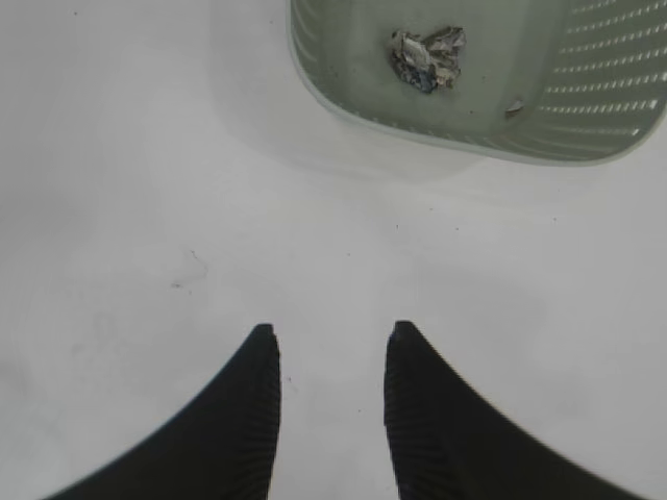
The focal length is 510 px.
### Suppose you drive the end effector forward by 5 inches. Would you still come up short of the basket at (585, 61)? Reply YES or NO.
YES

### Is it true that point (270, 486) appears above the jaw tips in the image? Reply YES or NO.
NO.

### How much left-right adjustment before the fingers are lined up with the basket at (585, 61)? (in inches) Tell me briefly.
Should be 5.0 inches right.

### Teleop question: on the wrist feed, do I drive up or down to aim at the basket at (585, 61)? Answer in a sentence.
Move up in the image.

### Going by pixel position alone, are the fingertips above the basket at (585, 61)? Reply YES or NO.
NO.

